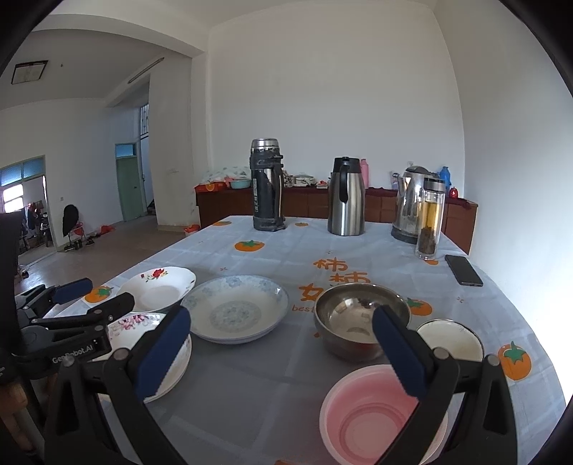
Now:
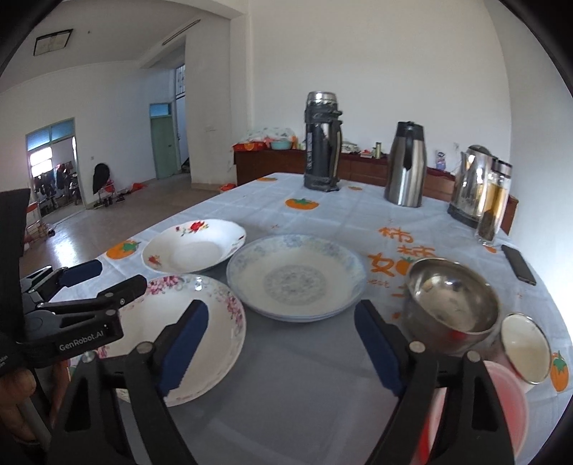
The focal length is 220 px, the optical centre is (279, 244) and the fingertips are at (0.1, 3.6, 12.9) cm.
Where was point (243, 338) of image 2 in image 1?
[188, 358]
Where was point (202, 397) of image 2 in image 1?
[159, 401]
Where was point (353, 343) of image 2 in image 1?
[278, 358]
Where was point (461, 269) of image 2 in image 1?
[375, 289]
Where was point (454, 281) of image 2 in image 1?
[367, 301]
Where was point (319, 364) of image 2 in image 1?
[250, 374]
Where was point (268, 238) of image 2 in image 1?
[213, 281]
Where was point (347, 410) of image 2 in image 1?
[270, 407]
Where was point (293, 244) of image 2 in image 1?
[234, 284]
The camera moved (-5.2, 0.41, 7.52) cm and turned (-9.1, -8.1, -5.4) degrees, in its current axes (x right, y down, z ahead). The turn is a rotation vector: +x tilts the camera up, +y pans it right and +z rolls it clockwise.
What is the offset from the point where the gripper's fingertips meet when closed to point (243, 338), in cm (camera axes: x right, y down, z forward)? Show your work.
In image 1: (188, 358)
Lens distortion: too large to triangulate
Depth ≈ 17.5 cm
Right of the camera ≈ -3.2 cm
Down from the camera ≈ 8.0 cm
Offset = (right, down, depth) − fingertips = (-3.2, 8.0, 17.5) − (0.1, 3.6, 12.9) = (-3.3, 4.4, 4.6) cm
Would the fingertips close on that exact spot? no
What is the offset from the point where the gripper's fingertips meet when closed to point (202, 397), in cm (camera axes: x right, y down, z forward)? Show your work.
In image 1: (159, 401)
Lens distortion: too large to triangulate
Depth ≈ 14.7 cm
Right of the camera ≈ -6.7 cm
Down from the camera ≈ 13.2 cm
Offset = (right, down, depth) − fingertips = (-6.7, 13.2, 14.7) − (0.1, 3.6, 12.9) = (-6.8, 9.6, 1.8) cm
Would the fingertips close on that exact spot? no
